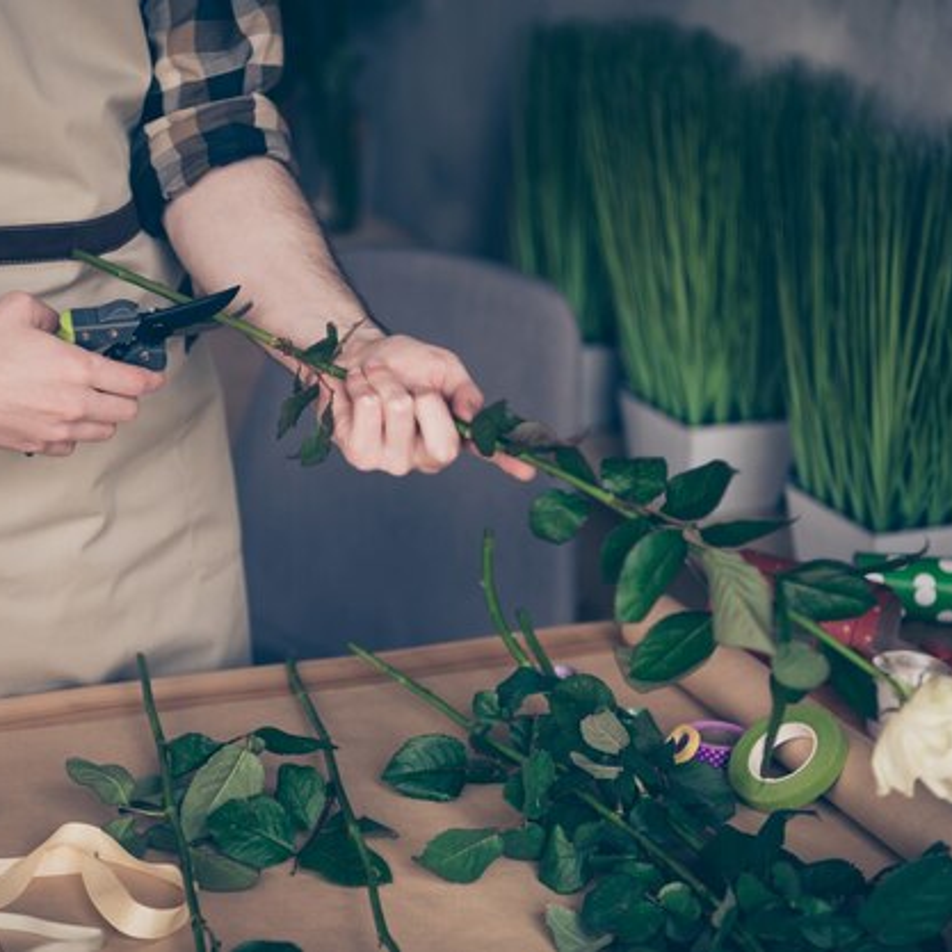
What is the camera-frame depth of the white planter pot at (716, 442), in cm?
225.4
